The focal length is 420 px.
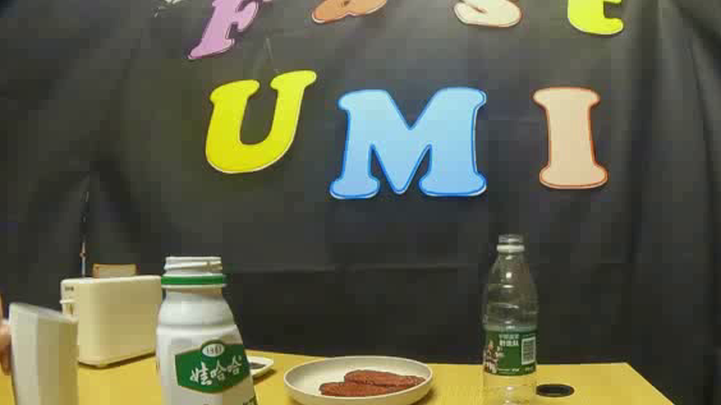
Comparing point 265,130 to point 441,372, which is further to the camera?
point 265,130

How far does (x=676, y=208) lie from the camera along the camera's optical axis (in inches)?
27.91

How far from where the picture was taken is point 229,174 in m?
1.066

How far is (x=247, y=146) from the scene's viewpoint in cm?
107.1

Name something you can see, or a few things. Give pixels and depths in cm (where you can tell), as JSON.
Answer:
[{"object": "white cup", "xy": [45, 363]}, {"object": "plate", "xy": [358, 385], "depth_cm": 50.2}, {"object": "white bottle", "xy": [209, 389], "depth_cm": 19.7}, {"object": "clear water bottle", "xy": [509, 331]}]

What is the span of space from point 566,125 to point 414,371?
0.701 meters

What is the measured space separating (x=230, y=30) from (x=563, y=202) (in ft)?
3.884

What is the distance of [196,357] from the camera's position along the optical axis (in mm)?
200

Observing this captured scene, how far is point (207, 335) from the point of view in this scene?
0.207 m

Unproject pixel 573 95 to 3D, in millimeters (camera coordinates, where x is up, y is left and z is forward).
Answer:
(317, -471, 884)

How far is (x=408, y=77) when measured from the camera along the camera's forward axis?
997mm

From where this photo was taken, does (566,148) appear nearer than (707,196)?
No

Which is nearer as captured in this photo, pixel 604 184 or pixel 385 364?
pixel 385 364

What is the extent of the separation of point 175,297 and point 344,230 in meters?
0.730

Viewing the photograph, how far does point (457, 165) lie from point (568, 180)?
24.9cm

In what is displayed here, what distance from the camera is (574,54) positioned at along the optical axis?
35.87 inches

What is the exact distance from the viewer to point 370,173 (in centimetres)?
95.5

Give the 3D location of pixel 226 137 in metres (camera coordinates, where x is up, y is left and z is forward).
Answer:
(0.213, 0.375, 1.100)
